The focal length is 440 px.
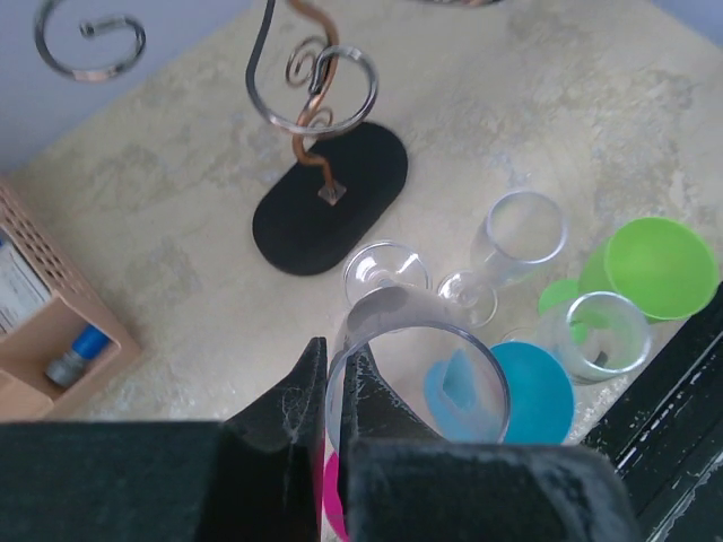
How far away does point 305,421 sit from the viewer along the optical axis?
0.08 metres

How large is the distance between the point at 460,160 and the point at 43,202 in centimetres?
52.7

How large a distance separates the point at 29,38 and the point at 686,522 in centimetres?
85.1

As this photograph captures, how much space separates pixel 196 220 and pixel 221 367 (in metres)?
0.18

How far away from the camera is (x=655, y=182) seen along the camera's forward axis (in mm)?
537

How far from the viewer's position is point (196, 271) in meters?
0.52

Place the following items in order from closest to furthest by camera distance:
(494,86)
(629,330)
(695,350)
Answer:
(629,330)
(695,350)
(494,86)

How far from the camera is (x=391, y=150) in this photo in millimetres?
536

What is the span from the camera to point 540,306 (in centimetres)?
49.3

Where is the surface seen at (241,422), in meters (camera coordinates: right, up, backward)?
(-0.022, -0.026, -0.077)

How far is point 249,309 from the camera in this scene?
0.50 m

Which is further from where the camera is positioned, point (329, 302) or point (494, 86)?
point (494, 86)

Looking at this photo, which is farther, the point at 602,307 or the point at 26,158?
the point at 26,158

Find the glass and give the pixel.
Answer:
(412, 378)

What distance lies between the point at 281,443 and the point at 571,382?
29.7 centimetres

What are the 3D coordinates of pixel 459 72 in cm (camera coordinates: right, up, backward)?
(12.5, 27.3, -59.1)

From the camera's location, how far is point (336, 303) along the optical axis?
0.50 m

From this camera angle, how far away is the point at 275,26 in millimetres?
622
